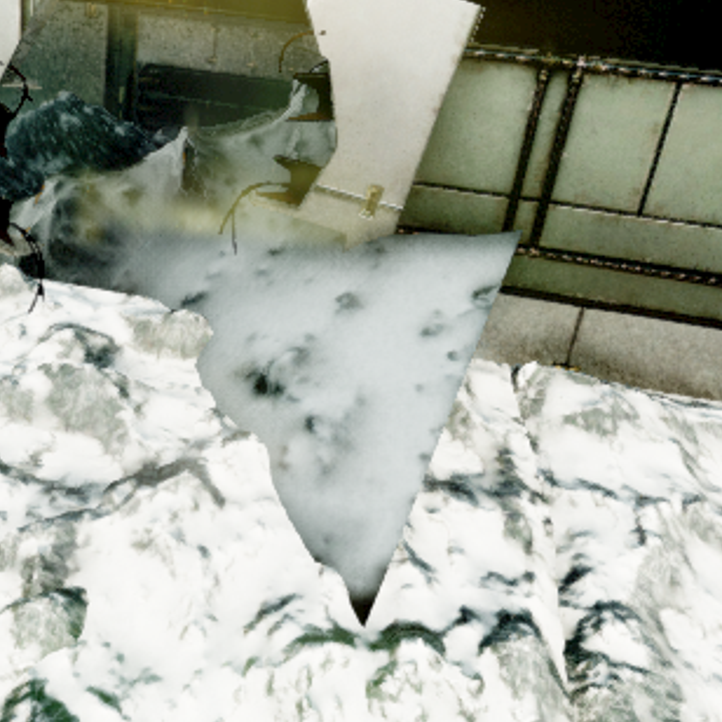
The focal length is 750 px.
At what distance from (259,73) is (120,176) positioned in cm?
277

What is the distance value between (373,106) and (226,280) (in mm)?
1916

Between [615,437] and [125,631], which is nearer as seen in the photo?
[125,631]

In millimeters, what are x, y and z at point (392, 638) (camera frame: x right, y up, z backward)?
(125, -1366, -3881)

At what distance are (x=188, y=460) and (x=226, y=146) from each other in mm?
3830

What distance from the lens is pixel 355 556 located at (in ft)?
14.1

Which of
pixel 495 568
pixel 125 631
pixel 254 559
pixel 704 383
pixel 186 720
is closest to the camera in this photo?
pixel 186 720

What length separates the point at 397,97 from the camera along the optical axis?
5721 mm

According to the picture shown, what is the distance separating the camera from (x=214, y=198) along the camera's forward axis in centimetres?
708

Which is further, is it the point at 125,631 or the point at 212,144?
the point at 212,144

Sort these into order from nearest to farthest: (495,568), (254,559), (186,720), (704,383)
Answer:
1. (186,720)
2. (254,559)
3. (495,568)
4. (704,383)

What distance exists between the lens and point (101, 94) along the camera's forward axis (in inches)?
376

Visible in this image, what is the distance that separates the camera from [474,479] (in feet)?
17.3

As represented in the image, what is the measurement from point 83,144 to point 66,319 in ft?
12.2

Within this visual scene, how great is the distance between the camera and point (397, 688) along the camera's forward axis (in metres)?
3.63

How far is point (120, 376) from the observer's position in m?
5.24

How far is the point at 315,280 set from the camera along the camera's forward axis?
20.0ft

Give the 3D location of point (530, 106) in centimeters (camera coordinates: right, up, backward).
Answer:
(123, 193, -582)

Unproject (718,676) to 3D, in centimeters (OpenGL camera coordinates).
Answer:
(180, -162, -435)

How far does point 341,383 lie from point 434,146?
6.87 ft

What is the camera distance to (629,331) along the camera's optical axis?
255 inches

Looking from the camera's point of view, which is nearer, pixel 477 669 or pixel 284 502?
pixel 477 669

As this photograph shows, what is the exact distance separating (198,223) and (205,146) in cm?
82
